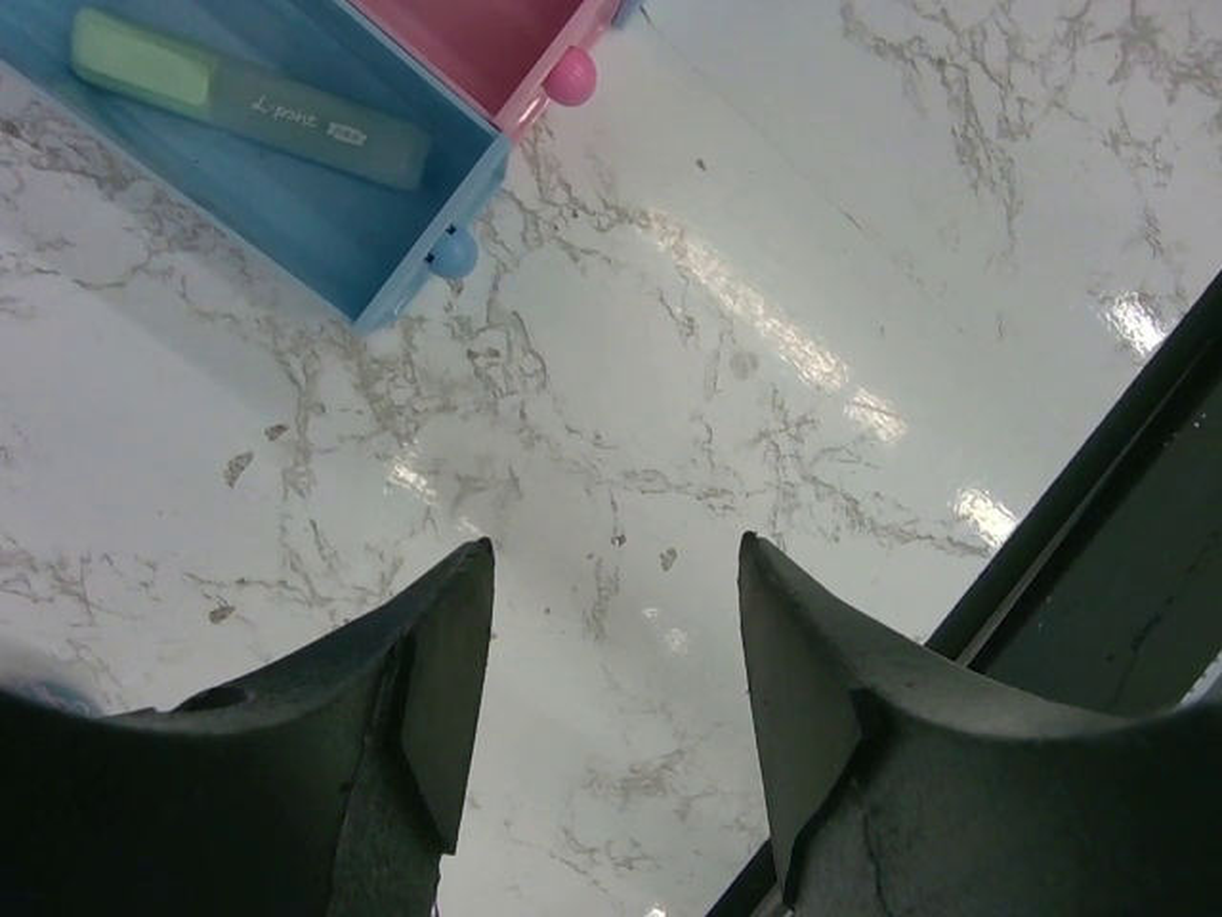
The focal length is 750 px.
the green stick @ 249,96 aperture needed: 0.025 meters
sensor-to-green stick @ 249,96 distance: 0.256 meters
